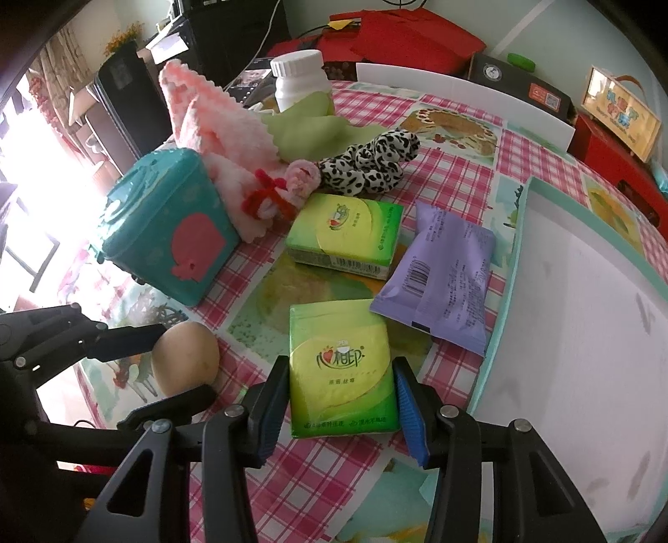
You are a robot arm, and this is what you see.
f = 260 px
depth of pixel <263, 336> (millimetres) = 146
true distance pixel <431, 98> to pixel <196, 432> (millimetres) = 434
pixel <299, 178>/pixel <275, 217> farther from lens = pixel <275, 217>
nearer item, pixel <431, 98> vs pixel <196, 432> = pixel <196, 432>
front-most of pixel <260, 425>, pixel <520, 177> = pixel <260, 425>
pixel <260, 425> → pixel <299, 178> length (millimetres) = 133
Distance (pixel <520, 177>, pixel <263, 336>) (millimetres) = 270
